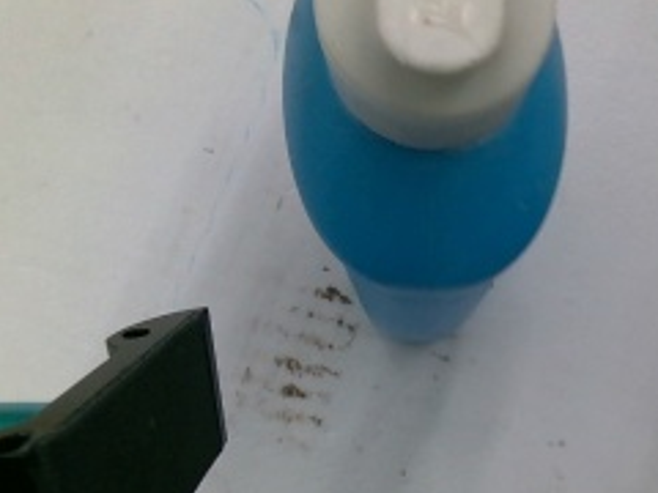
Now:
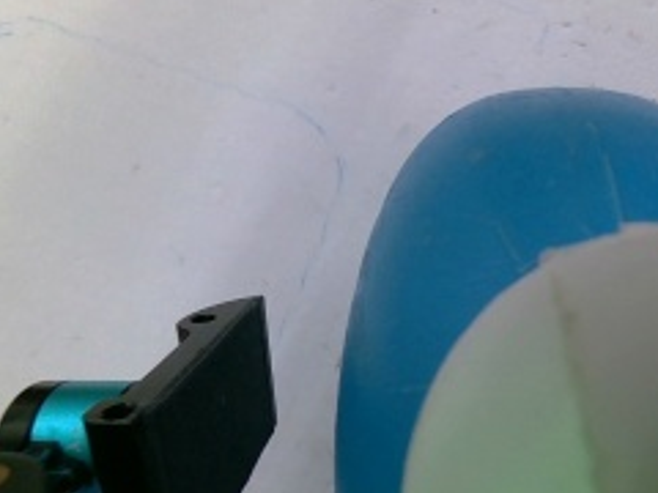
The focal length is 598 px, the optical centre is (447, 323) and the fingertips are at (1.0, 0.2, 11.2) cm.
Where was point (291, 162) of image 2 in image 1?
[232, 34]
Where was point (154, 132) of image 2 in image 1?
[104, 3]
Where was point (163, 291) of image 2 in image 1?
[123, 144]
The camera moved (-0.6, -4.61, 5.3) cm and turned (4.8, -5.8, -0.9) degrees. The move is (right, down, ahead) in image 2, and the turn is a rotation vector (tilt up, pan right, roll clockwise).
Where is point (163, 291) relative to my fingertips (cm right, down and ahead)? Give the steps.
In image 1: (123, 144)
Lens distortion: small
Corrected for the turn = (123, 144) rotated by (-4.8, 5.8, 0.9) degrees = (205, 200)
Parallax in y = 200 - 291 = -91 px
Pixels from centre = 200 - 323 = -123 px
Depth = (focal length · move down - pixels from centre · move ahead) / parallax = (598 · (-4.61) - (-123) · 5.3) / (-91) = (-2756.78 - (-651.9)) / (-91) = -2104.88 / (-91) = 23.1 cm
Right of the camera = (x - centre x) · depth / focal length = (163 - 447) · 23.1 / 598 = -11.0 cm
Down from the camera = (y - centre y) · depth / focal length = (291 - 323) · 23.1 / 598 = -1.2 cm
Offset = (right, down, depth) - fingertips = (-11.0, -1.2, 23.1) - (1.0, 0.2, 11.2) = (-12.0, -1.4, 11.9) cm
Between the fingers? no
